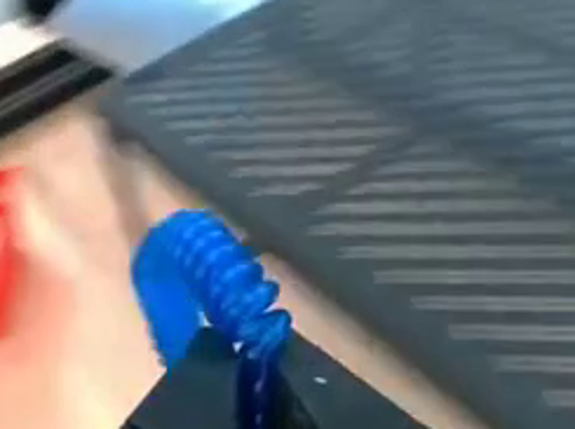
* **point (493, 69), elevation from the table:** 15.3 cm
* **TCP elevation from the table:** 25.9 cm
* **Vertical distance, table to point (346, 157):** 15.4 cm
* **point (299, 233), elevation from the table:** 15.4 cm
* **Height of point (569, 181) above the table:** 15.3 cm
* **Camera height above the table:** 34.8 cm
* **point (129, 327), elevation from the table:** 0.0 cm
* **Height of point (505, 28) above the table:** 15.2 cm
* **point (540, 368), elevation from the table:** 15.4 cm
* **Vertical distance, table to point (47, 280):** 0.0 cm
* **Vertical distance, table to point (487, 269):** 15.4 cm
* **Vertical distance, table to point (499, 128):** 15.3 cm
